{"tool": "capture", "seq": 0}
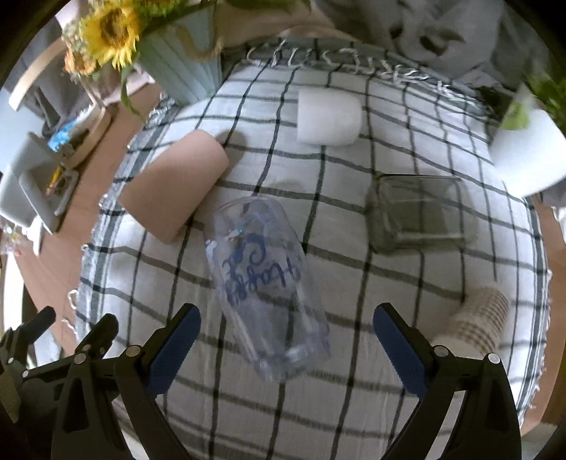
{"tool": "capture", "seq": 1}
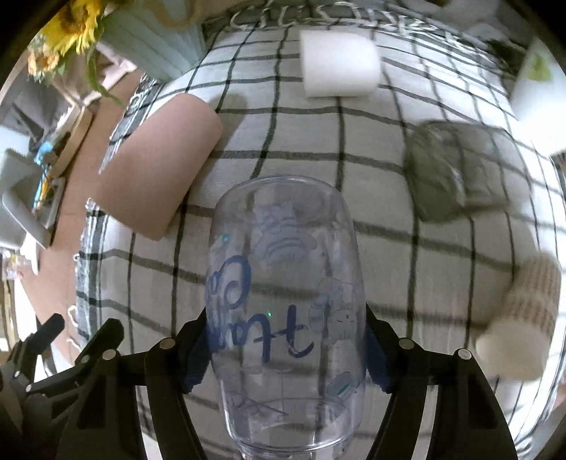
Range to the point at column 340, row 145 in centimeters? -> 15.4 cm.
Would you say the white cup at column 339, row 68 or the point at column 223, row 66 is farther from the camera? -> The point at column 223, row 66.
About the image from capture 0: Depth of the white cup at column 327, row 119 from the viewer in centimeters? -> 17.9 cm.
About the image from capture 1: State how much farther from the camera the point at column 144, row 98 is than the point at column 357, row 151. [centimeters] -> 6.9 cm.
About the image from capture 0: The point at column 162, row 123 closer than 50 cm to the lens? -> Yes.
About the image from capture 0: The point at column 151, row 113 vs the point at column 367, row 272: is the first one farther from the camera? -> Yes.
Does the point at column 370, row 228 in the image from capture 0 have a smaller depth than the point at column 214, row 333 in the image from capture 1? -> No.
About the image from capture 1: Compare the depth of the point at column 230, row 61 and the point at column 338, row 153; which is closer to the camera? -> The point at column 338, row 153.
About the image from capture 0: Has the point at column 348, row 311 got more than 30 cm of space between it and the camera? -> No.
